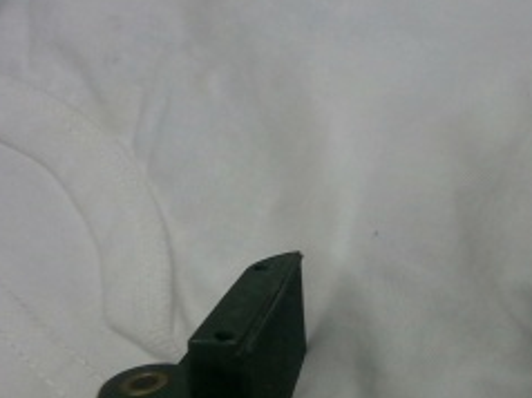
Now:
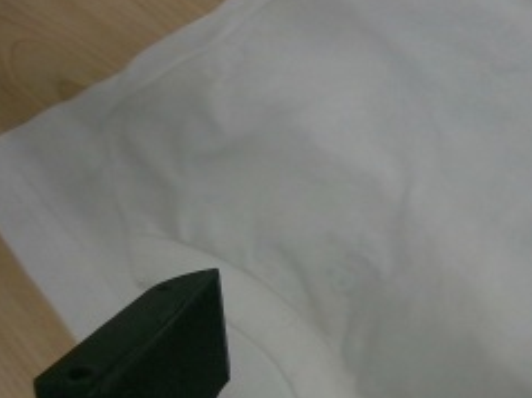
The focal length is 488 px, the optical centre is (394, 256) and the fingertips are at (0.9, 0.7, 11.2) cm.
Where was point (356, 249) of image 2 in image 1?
[146, 30]
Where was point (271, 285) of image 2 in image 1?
[51, 91]
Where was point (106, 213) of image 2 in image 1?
out of view
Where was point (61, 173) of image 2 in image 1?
out of view
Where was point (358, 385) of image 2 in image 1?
[149, 169]
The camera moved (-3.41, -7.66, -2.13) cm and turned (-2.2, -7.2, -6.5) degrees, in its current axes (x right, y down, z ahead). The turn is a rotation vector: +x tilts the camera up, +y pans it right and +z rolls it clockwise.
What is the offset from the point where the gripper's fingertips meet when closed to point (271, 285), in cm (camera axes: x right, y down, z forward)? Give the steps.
Match in image 1: (51, 91)
Lens distortion: small
Without the rotation = (51, 91) rotated by (2.2, 7.2, 6.5) degrees = (151, 50)
Disparity in y = 50 − 285 = -235 px
Pixels from centre = 50 − 256 = -206 px
Depth = (focal length × move down − pixels from centre × move ahead) ÷ disparity = (488 × (-7.66) − (-206) × (-2.13)) ÷ (-235) = (-3738.08 − 438.78) ÷ (-235) = -4176.86 ÷ (-235) = 17.8 cm
Right of the camera = (x − centre x) × depth ÷ focal length = (271 − 394) × 17.8 ÷ 488 = -4.5 cm
Down from the camera = (y − centre y) × depth ÷ focal length = (285 − 256) × 17.8 ÷ 488 = 1.1 cm
Offset = (right, down, depth) − fingertips = (-4.5, 1.1, 17.8) − (0.9, 0.7, 11.2) = (-5.4, 0.4, 6.6) cm
Between the fingers? no
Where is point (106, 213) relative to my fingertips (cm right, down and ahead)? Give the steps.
Match in image 1: out of view, so can't triangulate
Depth ≈ 19.4 cm
Right of the camera ≈ -11.6 cm
Down from the camera ≈ -1.7 cm
Offset = (right, down, depth) − fingertips = (-11.6, -1.7, 19.4) − (0.9, 0.7, 11.2) = (-12.5, -2.4, 8.2) cm
Between the fingers? no
